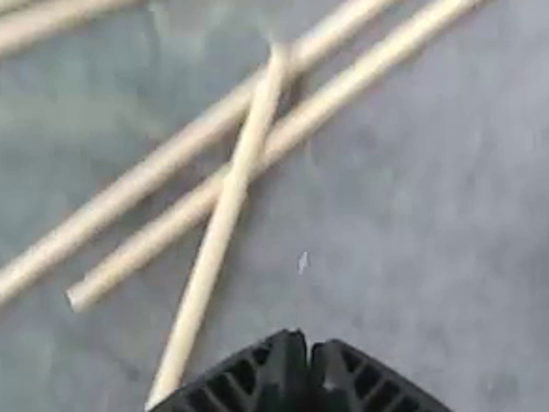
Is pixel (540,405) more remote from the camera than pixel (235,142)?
no
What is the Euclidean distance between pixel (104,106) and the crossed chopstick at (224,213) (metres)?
Approximately 0.051 meters.
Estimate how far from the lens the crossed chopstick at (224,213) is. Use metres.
Its depth is about 0.233 meters.
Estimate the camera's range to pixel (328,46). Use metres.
Roughly 0.237 meters from the viewpoint.
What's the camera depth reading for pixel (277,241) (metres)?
I'd say 0.231 meters.
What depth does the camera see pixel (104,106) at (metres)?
Estimated at 0.252 meters.
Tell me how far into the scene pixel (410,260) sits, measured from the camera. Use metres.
Approximately 0.220 meters.
